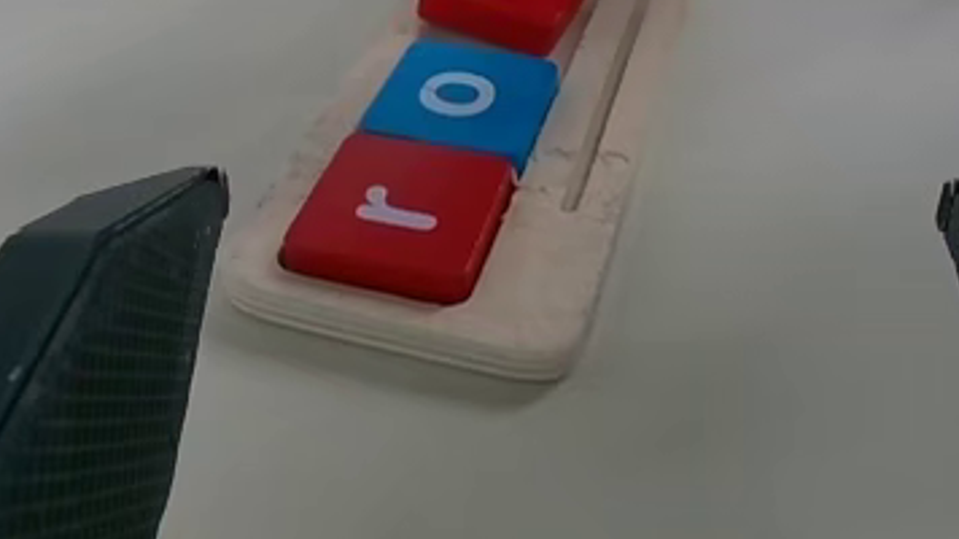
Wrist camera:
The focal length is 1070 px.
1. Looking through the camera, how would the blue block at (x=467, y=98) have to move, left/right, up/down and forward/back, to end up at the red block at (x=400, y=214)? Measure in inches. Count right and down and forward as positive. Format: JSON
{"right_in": -0.4, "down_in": 0.9, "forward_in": -1.1}
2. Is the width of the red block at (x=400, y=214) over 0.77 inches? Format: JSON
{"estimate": true}
